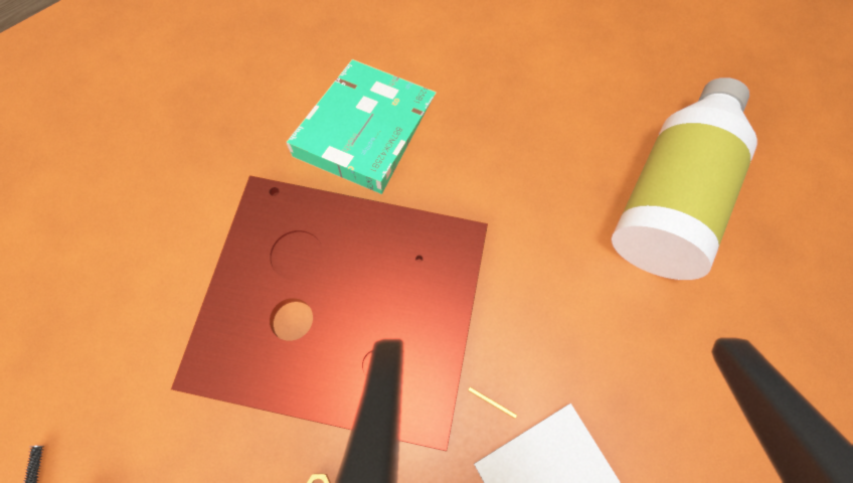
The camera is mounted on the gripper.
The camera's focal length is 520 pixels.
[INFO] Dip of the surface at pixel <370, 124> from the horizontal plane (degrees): 12
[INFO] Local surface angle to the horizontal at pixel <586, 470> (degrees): 0
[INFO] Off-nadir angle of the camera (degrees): 20
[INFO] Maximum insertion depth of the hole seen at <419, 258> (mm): 9
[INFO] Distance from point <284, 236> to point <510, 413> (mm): 185
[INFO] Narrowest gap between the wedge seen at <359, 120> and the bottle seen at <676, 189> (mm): 154
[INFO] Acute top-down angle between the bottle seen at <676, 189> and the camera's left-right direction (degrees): 61
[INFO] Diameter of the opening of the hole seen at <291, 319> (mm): 27
